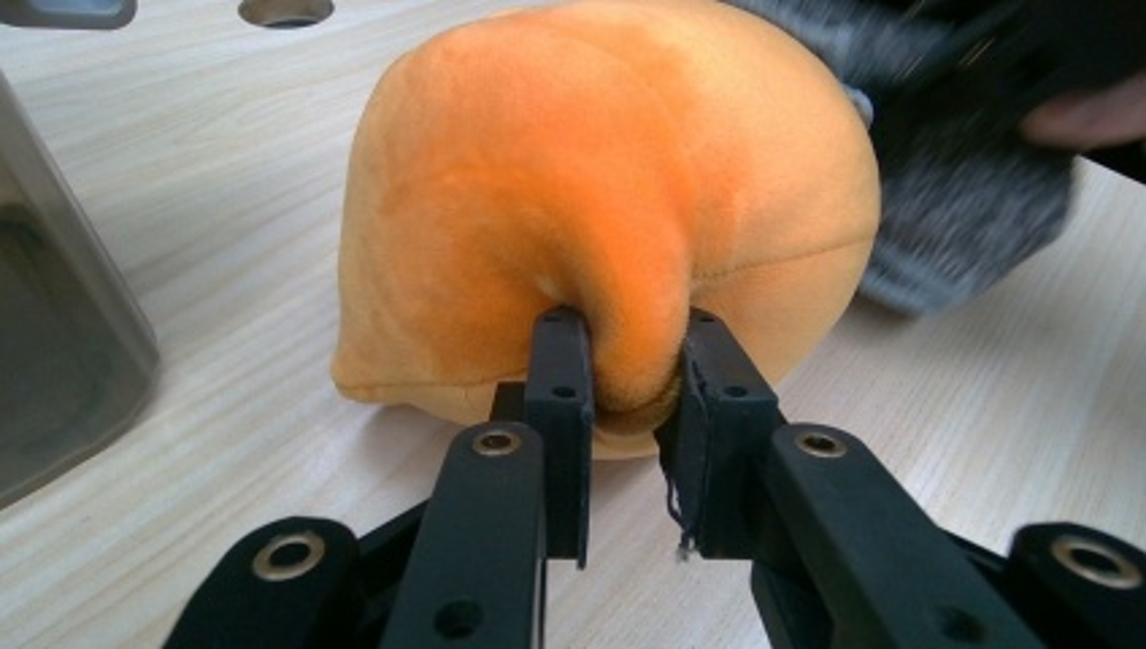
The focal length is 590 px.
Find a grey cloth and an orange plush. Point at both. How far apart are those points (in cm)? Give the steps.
Grey cloth: pixel (977, 187), depth ≈ 17.0 cm
Orange plush: pixel (614, 163), depth ≈ 8.9 cm
Offset in the image plane ≈ 11.2 cm
Depth offset = 17.0 - 8.9 = 8.1 cm
Total distance = √(offset in the image plane² + depth offset²) = √(11.2² + 8.1²) = 13.8 cm
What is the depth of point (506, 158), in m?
0.092
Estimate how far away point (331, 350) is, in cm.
18.8
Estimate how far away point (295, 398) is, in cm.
17.6
